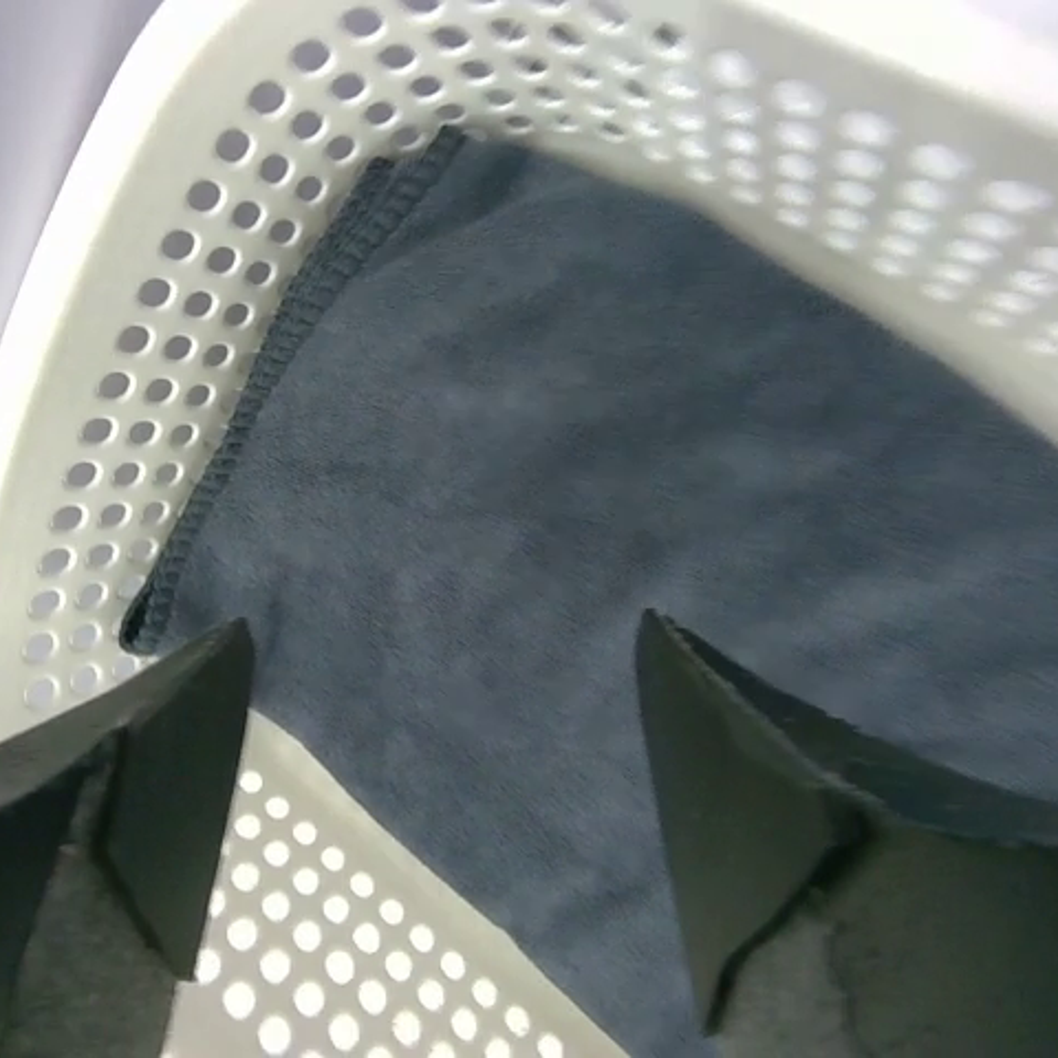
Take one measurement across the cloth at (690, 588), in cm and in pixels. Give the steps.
True size ≈ 17.0 cm
Edge pixels: (448, 880), (897, 339)
Apparent size = sqrt((897 - 448)^2 + (880 - 339)^2) = 703 px
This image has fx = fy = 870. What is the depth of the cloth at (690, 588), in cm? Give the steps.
Distance = focal length * true size / apparent size = 870 * 17.0 / 703 = 21.0 cm
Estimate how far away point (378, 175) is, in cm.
18.8
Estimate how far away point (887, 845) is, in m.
0.066
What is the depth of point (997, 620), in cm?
17.3
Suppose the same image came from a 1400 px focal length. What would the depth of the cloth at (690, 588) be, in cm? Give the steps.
Distance = focal length * true size / apparent size = 1400 * 17.0 / 703 = 33.9 cm
